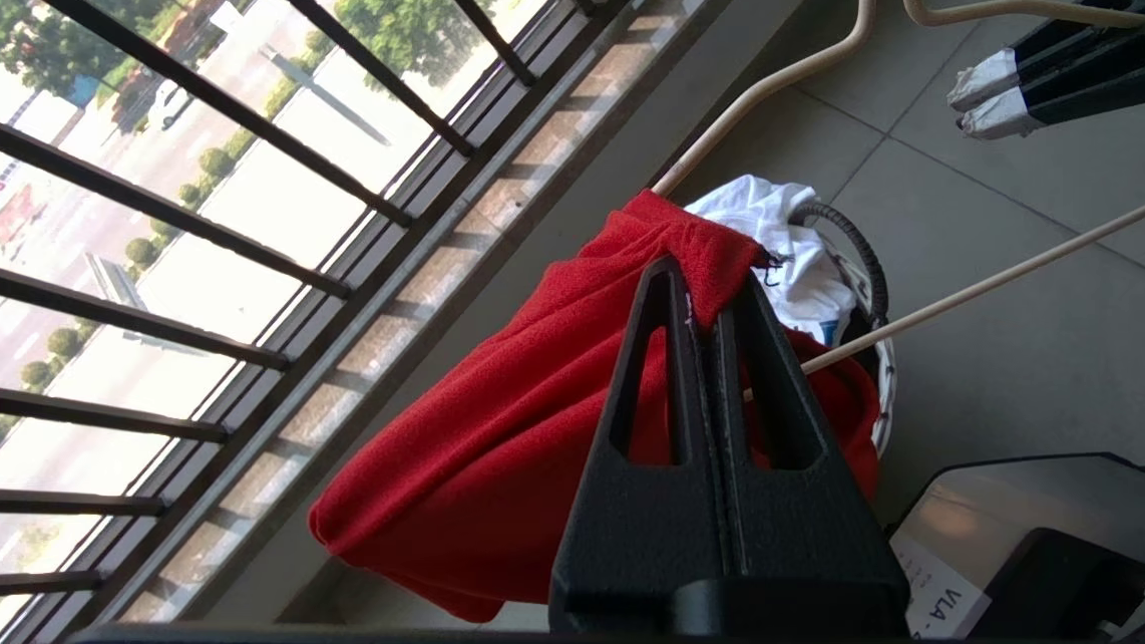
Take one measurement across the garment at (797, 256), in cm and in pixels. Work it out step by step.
True size ~ 19.3 cm
Opposite edges: (734, 181), (848, 318)
Size in pixels = sqrt((848 - 734)**2 + (318 - 181)**2) = 178 px
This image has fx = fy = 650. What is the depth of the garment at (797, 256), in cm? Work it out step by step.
Depth = focal length * true size / size in pixels = 650 * 19.3 / 178 = 70.5 cm
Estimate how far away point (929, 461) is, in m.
0.908
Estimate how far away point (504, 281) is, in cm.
98.9
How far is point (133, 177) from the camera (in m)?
0.672
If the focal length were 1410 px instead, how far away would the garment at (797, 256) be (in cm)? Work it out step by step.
Depth = focal length * true size / size in pixels = 1410 * 19.3 / 178 = 152.9 cm
